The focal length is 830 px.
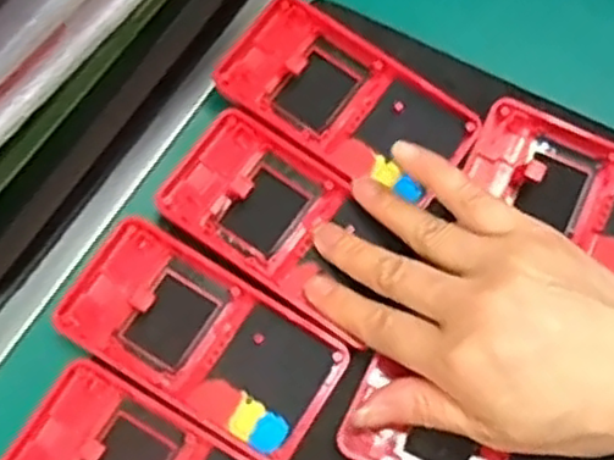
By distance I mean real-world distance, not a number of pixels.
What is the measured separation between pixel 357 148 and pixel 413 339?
10.8cm

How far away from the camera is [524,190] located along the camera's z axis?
394mm

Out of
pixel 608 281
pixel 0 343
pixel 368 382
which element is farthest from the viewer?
pixel 0 343

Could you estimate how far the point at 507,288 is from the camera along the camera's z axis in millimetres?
316

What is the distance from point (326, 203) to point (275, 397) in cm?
9.5

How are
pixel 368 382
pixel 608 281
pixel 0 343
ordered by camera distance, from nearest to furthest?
pixel 608 281 < pixel 368 382 < pixel 0 343

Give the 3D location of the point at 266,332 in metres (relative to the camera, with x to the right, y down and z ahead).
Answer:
(-0.017, 0.046, 0.371)

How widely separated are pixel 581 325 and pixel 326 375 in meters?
0.12

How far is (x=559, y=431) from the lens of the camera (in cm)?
30.5

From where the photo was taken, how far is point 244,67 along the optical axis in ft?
1.36

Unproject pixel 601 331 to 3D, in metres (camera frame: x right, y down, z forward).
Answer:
(0.112, 0.039, 0.307)

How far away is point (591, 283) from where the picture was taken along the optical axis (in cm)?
31.5

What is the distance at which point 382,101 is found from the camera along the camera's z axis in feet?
1.34

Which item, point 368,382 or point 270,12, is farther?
point 270,12

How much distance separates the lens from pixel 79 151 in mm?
430

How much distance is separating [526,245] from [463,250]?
27mm

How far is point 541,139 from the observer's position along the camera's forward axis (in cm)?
40.0

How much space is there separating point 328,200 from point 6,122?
162 millimetres

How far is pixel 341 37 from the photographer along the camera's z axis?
41.5 centimetres

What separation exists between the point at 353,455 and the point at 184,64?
0.23 metres

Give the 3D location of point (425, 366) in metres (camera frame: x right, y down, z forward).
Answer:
(0.048, 0.055, 0.328)

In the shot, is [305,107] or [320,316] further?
[305,107]
